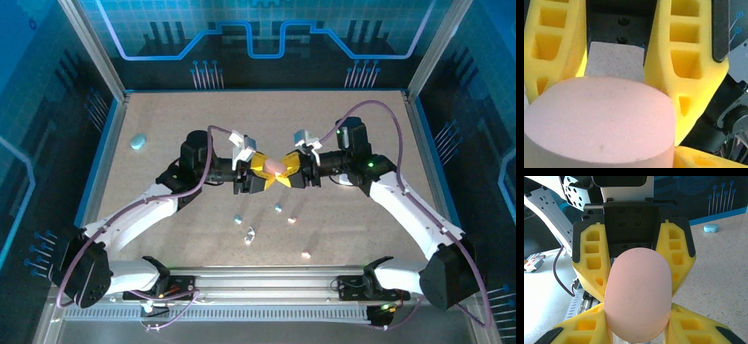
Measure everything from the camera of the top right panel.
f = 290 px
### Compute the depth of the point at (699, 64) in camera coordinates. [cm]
10.3 centimetres.

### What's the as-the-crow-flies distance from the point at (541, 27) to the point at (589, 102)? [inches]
1.5 inches.

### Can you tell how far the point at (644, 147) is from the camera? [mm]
67 millimetres.

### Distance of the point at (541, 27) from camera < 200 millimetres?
Yes.

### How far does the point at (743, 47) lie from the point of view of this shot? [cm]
41.4 centimetres.

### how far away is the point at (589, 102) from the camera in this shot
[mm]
80 millimetres.

